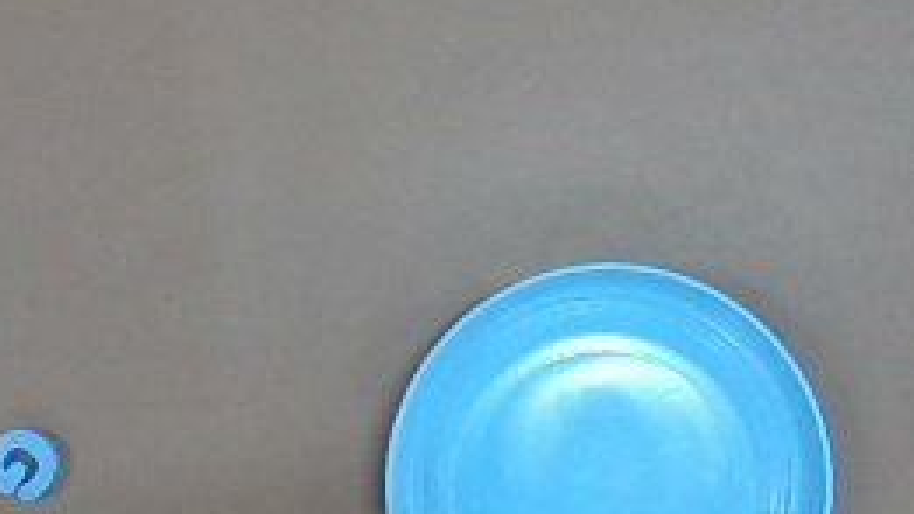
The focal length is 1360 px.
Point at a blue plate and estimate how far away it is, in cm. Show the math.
Pixel: (614, 459)
Opposite edges: (386, 487), (835, 487)
Size in pixels = 835 - 386 = 449 px
Actual size ≈ 19.8 cm
Depth = focal length · actual size / size in pixels = 1360 · 19.8 / 449 = 60.0 cm
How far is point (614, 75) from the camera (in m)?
0.62
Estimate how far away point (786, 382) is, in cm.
60.5
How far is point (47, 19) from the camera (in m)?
0.62
